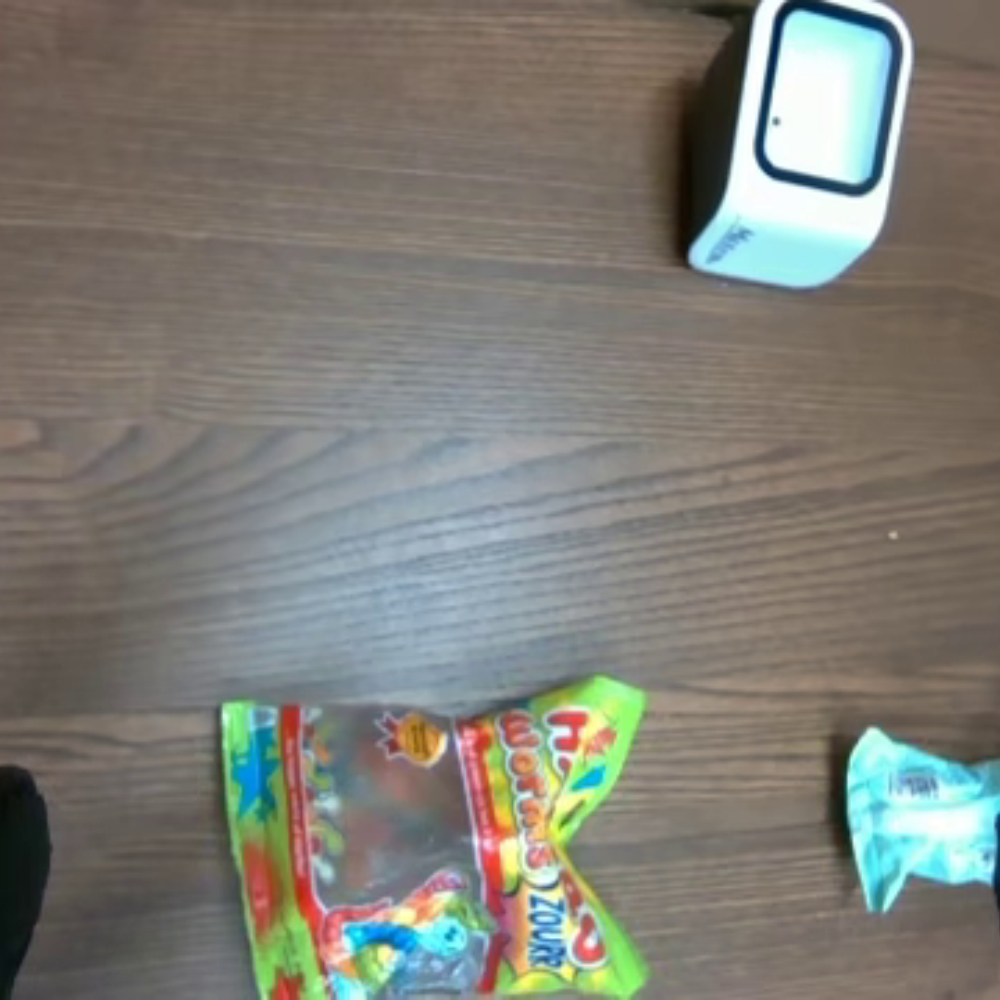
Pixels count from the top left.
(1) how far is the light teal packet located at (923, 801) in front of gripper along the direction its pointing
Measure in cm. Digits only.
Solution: 25.7
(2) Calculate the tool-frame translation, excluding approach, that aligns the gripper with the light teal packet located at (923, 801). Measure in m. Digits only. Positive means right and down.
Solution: (+0.200, +0.250)
